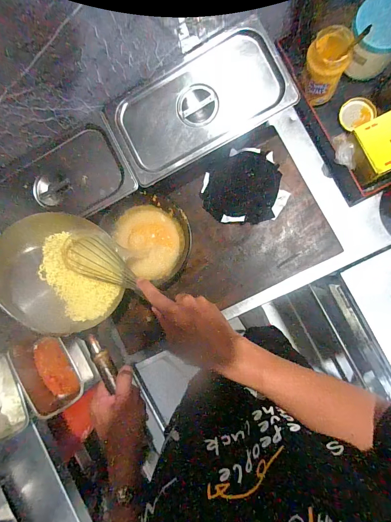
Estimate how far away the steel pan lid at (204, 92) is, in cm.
53.3
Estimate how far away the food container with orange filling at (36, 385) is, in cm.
67.2
